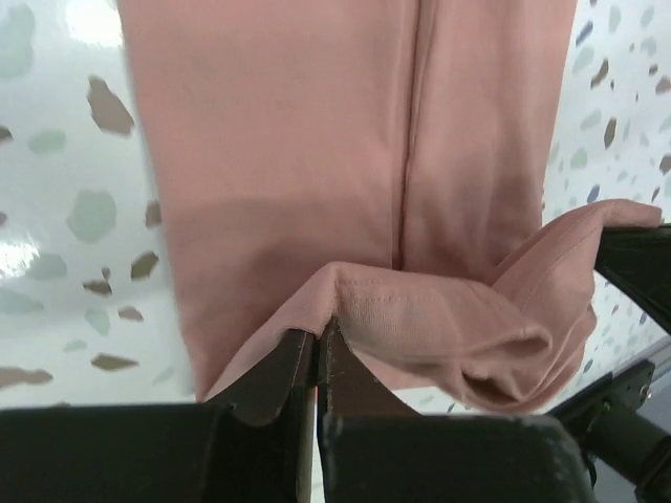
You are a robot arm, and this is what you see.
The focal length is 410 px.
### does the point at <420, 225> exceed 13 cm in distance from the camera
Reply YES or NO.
YES.

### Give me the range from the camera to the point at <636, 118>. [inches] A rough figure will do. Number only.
12

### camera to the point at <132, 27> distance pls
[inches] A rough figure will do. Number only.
6

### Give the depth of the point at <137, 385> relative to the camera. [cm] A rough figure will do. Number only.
19

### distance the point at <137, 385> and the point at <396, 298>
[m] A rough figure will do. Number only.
0.13

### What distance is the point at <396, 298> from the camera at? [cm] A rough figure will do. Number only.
15

